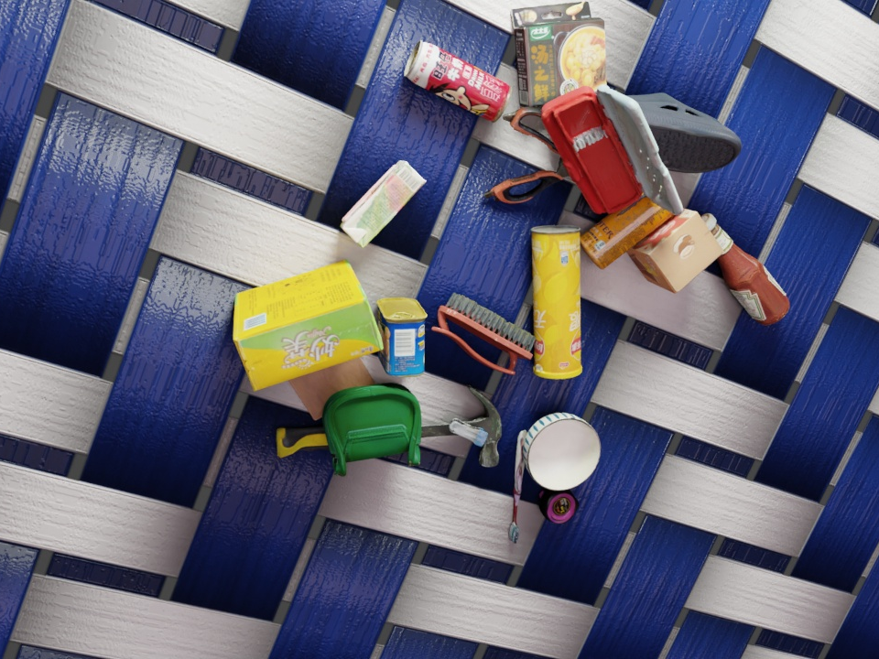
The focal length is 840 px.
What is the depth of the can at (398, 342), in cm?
113.2
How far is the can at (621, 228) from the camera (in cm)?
119.0
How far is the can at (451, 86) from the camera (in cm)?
108.5
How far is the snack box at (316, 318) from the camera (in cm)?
103.5
